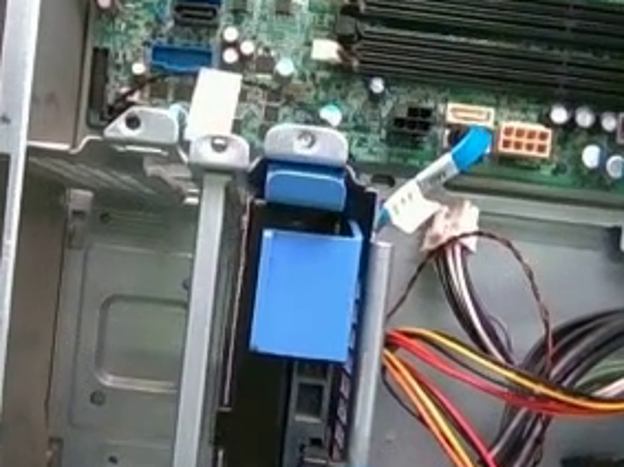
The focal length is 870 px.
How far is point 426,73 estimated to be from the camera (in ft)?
1.06

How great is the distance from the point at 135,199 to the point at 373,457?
13.5 centimetres

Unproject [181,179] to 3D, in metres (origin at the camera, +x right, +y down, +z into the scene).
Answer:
(-0.036, -0.015, 0.242)

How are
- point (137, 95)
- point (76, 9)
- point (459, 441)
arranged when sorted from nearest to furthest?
point (459, 441) < point (76, 9) < point (137, 95)

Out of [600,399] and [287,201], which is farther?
[600,399]

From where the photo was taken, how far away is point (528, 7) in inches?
12.76

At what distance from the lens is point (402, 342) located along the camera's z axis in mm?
284

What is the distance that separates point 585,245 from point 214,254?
0.20 metres

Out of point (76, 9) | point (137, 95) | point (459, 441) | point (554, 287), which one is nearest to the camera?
point (459, 441)

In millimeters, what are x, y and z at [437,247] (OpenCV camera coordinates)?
(46, 6, 323)

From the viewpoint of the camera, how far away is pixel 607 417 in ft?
1.13

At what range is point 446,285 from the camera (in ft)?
1.04

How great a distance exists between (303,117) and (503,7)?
0.08 metres

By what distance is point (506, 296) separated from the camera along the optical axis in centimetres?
33.9

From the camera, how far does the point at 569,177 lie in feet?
1.08

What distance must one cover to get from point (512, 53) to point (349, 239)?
168 millimetres

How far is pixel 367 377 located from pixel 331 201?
4.1 centimetres

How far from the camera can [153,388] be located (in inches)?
13.11

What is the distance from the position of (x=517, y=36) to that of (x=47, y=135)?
0.17 m

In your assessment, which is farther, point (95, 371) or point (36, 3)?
point (95, 371)

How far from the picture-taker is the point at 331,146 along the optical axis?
182 millimetres

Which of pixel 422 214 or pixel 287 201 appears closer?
pixel 287 201

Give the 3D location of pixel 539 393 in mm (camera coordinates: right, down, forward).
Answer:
(69, 49, 267)
